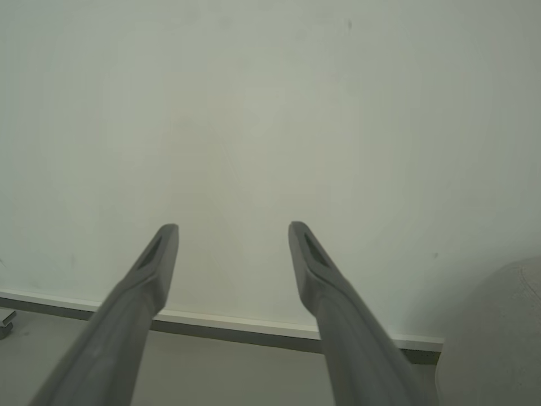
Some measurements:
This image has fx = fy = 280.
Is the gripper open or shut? Open
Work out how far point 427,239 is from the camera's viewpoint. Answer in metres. Point 427,239 appears at a camera distance of 0.428 m.
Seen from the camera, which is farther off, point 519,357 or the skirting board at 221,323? Of point 519,357 and the skirting board at 221,323, the one sitting further away is the skirting board at 221,323.
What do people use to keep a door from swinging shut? A doorstop
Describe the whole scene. A pale, mostly bare wall with a few faint marks fills most of the view, meeting a grey floor at the bottom. Two grey gripper fingers reach up from the lower edge. A rounded, light grey object is partly visible at the lower right, and a small dark item sits at the far left.
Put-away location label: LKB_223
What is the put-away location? The put-away location is LKB_223.
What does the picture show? Two grey gripper fingers in front of a plain pale wall, with a strip of grey floor below.
